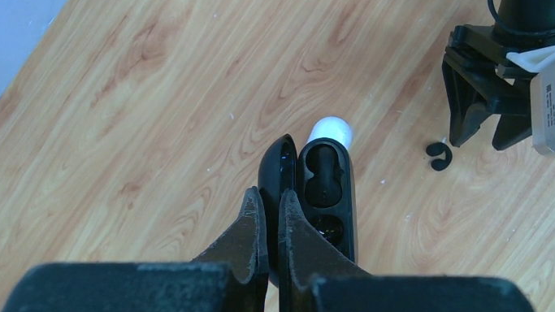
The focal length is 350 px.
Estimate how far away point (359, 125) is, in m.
0.359
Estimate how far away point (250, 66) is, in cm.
39.5
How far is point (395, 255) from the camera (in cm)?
33.4
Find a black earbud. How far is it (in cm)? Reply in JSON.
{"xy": [437, 148], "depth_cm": 33.4}
